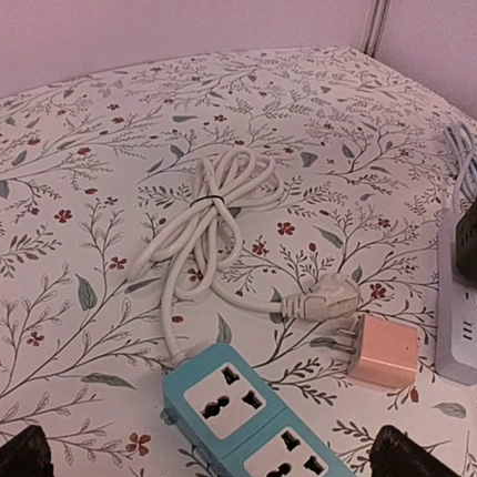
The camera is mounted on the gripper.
Question: Would pushing the pale blue power strip at pixel (275, 465) to the left, as seen from the camera, move it toward the grey-white power strip at pixel (465, 354)?
Answer: No

Question: Coming at the pale blue power strip at pixel (275, 465) from the side opposite the grey-white power strip at pixel (465, 354): is that the right or left in the camera image?
Answer: Left

Question: Cutting away the image from the bottom up, is the grey-white power strip at pixel (465, 354) gone before the pale blue power strip at pixel (275, 465)?
Answer: No

Question: Cutting away the image from the bottom up, is the grey-white power strip at pixel (465, 354) gone before the pale blue power strip at pixel (275, 465)?
Answer: No

